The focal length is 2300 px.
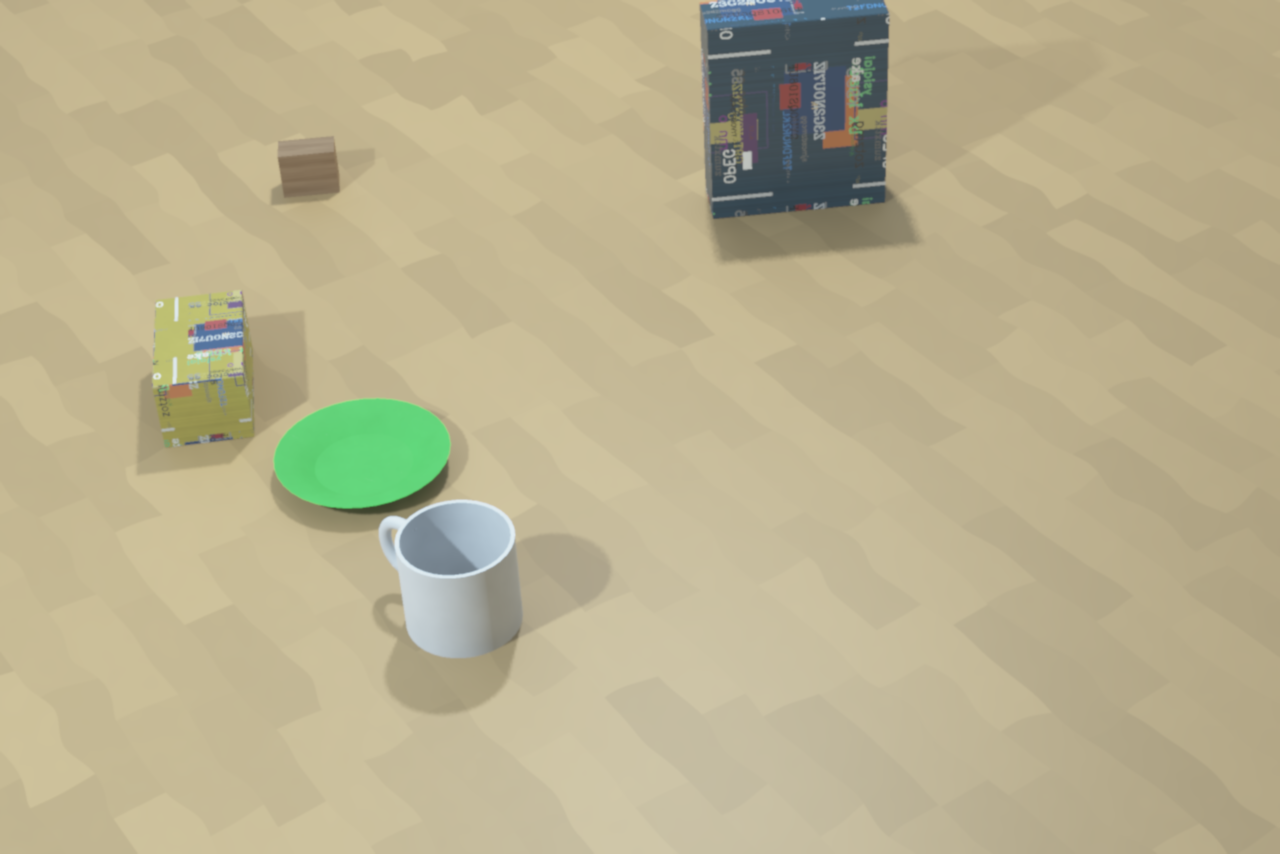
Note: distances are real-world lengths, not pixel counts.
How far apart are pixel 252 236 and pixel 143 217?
0.122 m

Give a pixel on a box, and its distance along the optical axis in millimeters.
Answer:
(794, 104), 2161 millimeters

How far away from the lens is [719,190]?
86.97 inches

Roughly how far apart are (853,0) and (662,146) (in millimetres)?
293

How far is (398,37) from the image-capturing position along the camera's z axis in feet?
8.380

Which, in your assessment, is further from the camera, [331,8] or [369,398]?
[331,8]

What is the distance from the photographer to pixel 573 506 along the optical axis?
1.893 metres

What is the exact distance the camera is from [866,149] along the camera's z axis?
2.199 meters

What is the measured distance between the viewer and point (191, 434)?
197.5cm

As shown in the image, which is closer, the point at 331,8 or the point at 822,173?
the point at 822,173

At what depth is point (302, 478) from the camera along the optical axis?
192.1cm

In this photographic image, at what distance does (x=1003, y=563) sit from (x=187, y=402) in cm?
69.8

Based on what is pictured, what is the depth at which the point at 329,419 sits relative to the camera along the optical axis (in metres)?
1.979

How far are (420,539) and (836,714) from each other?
1.147 ft

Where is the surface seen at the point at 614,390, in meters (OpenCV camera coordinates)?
(-0.022, -0.032, 2.017)

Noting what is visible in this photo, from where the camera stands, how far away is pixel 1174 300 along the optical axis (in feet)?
6.845

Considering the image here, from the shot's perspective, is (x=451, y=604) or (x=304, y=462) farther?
(x=304, y=462)

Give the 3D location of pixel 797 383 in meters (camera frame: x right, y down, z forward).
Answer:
(0.138, -0.038, 2.013)
